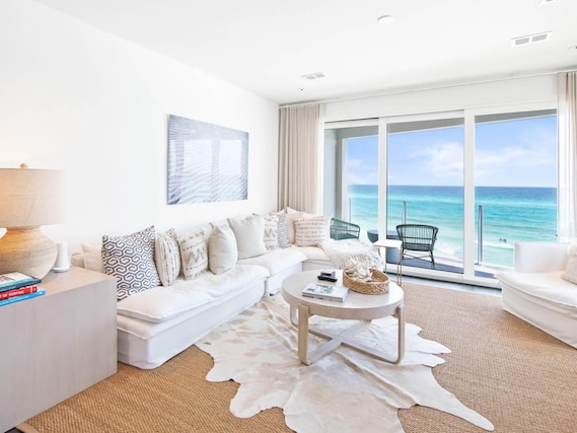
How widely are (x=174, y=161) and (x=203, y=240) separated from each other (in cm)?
96

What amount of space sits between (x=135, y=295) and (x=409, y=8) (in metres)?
2.94

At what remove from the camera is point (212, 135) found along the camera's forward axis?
4.02 m

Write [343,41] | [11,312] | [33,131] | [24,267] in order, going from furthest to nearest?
1. [343,41]
2. [33,131]
3. [24,267]
4. [11,312]

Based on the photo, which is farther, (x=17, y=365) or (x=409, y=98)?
(x=409, y=98)

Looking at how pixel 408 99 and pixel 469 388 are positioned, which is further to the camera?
pixel 408 99

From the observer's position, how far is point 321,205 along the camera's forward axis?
5.27 meters

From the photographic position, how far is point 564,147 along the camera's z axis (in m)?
3.84

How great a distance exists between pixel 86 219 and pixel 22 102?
3.11ft

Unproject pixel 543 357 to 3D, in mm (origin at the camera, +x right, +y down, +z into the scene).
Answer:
(1865, 1035, 2496)

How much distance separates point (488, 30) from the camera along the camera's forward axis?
2912 millimetres

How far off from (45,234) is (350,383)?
2.28m

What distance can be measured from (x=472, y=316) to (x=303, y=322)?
6.48ft

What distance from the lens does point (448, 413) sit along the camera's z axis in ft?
6.03

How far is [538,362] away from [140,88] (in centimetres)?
398

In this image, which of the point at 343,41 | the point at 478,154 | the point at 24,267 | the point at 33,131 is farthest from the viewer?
the point at 478,154

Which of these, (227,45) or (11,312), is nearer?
(11,312)

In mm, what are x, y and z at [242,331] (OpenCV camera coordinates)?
(-391, 976, 2826)

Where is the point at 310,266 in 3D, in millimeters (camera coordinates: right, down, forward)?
(286, 645, 4333)

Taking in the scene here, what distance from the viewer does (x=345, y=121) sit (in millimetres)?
5154

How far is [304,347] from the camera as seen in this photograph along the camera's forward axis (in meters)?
2.28

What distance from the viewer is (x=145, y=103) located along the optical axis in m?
3.20

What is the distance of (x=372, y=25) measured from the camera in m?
2.77
